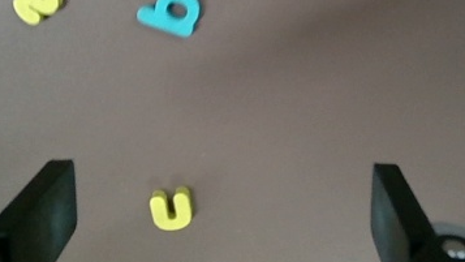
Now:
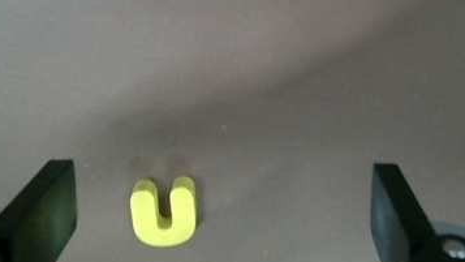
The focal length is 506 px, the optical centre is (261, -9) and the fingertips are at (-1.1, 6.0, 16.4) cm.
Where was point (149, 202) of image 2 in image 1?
[161, 203]
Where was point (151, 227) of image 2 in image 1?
[163, 218]
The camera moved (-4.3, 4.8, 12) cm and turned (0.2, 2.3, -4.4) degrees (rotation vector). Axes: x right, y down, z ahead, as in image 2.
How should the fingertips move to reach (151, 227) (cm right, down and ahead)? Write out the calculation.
Same point in image 1: (163, 218)
Lens distortion: small, but the shift is too small to rely on once the turn is undone
Estimated depth ≈ 18.3 cm
Right of the camera = (x − centre x) × depth / focal length = (151 − 261) × 18.3 / 506 = -4.0 cm
Down from the camera = (y − centre y) × depth / focal length = (227 − (-9)) × 18.3 / 506 = 8.5 cm
From the fingertips = (right, down, depth) − fingertips = (-4.0, 8.5, 18.3) − (-1.1, 6.0, 16.4) = (-2.9, 2.5, 1.9) cm
Would the fingertips close on that exact spot? no
